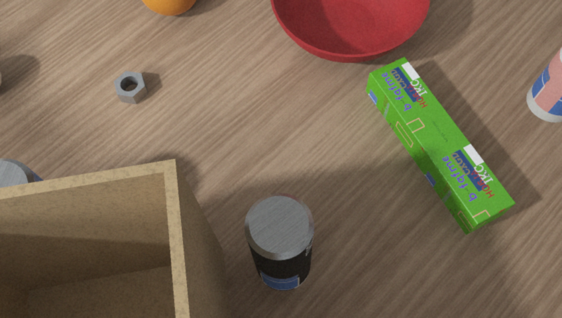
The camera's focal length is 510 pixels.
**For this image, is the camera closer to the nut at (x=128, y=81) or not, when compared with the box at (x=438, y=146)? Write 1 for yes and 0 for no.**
0

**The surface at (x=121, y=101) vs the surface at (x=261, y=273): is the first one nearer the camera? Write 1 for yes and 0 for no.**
0

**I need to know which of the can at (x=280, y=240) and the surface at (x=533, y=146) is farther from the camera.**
surface at (x=533, y=146)

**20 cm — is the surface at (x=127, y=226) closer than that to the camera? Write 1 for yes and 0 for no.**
0

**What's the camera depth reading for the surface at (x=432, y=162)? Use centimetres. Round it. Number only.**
51

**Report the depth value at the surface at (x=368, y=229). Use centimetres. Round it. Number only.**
52

